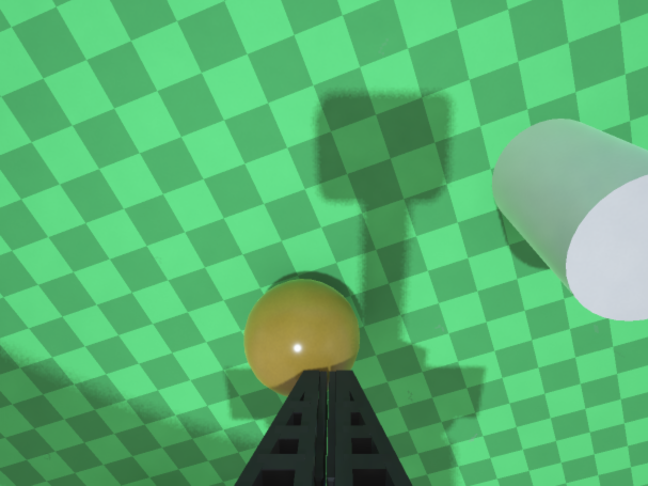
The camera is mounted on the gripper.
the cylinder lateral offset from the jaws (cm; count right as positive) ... 5
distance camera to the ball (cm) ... 12
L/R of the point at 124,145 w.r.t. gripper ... left
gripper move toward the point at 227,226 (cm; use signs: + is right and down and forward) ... (-3, -3, 3)
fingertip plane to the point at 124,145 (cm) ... 3
